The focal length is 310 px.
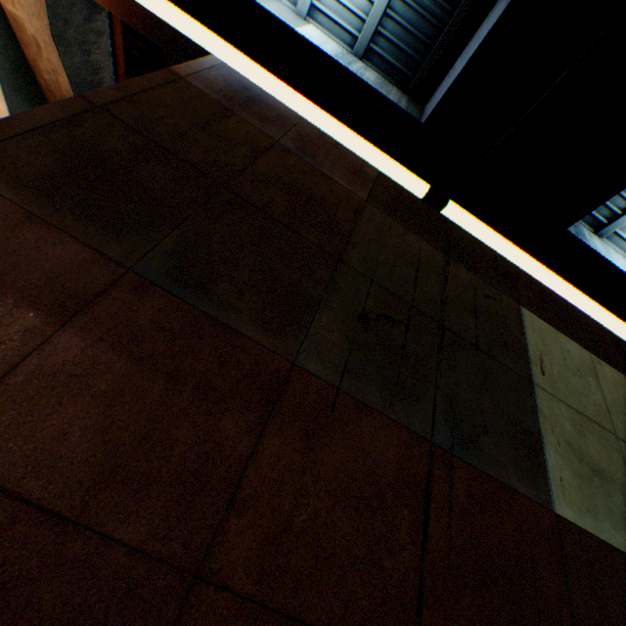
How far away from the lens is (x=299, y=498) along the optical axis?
216 centimetres

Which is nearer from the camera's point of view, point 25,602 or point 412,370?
point 25,602

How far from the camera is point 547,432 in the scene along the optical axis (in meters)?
3.68

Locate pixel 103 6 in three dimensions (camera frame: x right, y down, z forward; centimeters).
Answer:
(-557, -814, 830)

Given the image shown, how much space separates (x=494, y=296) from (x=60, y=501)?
5356 millimetres

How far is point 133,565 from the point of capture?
1650 mm

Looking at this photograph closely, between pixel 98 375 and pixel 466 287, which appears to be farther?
pixel 466 287

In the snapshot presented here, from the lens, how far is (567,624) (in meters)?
2.53

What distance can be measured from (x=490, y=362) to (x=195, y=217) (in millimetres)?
3811

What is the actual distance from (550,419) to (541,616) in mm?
2069

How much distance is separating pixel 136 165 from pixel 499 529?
475 cm

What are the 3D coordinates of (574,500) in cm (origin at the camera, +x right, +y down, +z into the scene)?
(275, 197, 329)

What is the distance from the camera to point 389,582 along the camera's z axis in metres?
2.13

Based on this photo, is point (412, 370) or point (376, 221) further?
point (376, 221)

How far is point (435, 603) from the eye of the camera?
7.19 ft

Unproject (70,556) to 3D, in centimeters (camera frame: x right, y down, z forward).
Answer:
(-122, 122, 157)

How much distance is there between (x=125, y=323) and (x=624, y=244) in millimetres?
13505

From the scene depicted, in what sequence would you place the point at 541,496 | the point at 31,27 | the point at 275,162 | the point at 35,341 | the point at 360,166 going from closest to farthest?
the point at 35,341, the point at 541,496, the point at 275,162, the point at 360,166, the point at 31,27

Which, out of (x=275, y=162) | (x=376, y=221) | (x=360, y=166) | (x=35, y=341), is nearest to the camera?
(x=35, y=341)

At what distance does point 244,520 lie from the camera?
196 cm

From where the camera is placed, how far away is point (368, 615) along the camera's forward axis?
1982mm

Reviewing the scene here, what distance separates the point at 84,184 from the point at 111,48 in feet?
39.6

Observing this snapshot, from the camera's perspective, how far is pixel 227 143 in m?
3.93
